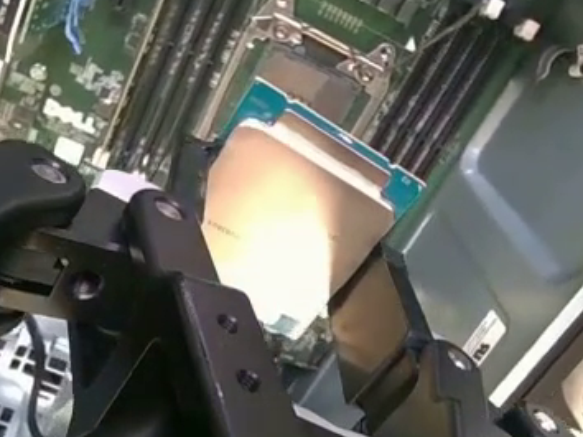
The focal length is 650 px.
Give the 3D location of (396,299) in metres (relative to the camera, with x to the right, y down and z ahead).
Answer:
(0.022, 0.017, 0.140)

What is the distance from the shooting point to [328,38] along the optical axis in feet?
1.04

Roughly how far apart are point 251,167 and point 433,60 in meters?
0.21

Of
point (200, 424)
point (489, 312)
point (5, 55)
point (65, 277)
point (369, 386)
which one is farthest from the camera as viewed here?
point (489, 312)

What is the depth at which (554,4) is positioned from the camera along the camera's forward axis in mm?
320

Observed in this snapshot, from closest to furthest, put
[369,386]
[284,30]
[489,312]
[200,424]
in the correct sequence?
[200,424] < [369,386] < [489,312] < [284,30]

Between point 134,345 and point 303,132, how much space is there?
0.06 metres

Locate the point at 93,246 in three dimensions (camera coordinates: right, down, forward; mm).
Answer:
(-32, 5, 105)

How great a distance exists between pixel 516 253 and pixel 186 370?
0.732ft

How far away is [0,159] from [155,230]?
0.087 feet

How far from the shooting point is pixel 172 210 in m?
0.12

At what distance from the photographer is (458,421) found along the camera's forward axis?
9.7cm

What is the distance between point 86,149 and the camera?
337 millimetres

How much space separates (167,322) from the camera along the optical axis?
8.9cm

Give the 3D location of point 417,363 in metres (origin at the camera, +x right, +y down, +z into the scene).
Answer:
(0.024, 0.028, 0.125)

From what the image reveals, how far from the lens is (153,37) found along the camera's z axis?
0.31m

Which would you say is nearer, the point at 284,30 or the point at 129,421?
the point at 129,421

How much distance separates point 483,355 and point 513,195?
0.251 ft

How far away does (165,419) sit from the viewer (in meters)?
0.08

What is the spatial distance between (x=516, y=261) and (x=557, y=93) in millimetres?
84

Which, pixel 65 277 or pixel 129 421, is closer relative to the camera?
pixel 129 421

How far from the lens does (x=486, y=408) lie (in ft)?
0.35

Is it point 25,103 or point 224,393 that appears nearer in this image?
point 224,393
